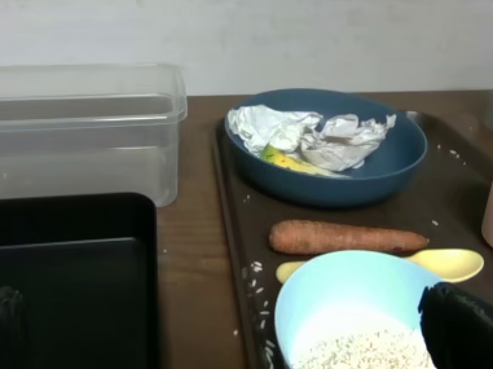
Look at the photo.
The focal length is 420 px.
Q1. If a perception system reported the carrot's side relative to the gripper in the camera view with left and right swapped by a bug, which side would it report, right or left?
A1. left

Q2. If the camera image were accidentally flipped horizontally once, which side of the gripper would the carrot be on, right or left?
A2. left

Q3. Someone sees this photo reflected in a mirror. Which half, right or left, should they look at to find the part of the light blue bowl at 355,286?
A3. left

